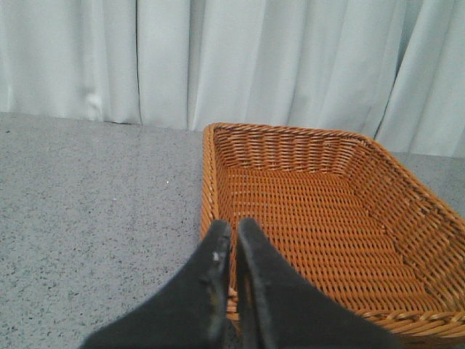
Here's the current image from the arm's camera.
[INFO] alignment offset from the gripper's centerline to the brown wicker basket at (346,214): 14 centimeters to the right and 14 centimeters down
